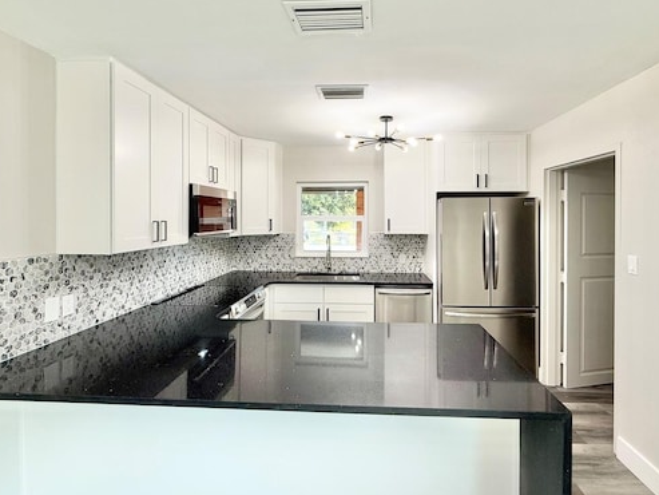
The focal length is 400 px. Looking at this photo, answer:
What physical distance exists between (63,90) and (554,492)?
2704mm

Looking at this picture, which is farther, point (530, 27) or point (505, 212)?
point (505, 212)

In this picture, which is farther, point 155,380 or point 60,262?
point 60,262

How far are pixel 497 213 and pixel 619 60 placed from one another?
1788 mm

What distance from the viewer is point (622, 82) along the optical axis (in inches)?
89.6

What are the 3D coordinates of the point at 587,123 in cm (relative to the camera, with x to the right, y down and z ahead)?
(187, -90, 271)

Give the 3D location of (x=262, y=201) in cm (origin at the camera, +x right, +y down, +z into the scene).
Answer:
(-69, -50, 420)

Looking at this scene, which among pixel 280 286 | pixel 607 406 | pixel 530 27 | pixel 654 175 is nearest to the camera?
pixel 530 27

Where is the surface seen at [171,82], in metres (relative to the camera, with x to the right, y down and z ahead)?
(-0.95, -1.00, 2.39)

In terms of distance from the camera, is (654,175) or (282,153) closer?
(654,175)

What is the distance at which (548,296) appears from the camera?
11.6ft

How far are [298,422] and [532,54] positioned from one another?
6.68 ft

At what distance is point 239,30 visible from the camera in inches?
66.8

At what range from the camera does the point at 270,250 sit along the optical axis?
186 inches

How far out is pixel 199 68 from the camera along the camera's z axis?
2.17m

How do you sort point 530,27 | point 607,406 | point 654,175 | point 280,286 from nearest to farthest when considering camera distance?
1. point 530,27
2. point 654,175
3. point 607,406
4. point 280,286

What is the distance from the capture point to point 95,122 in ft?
6.70

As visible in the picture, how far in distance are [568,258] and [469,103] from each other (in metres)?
1.76

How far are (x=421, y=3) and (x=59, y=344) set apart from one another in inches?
89.8

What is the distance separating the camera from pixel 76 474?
1.82 meters

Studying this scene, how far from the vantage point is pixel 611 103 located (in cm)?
242

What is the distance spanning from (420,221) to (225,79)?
8.05 feet

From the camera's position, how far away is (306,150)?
4.57 metres
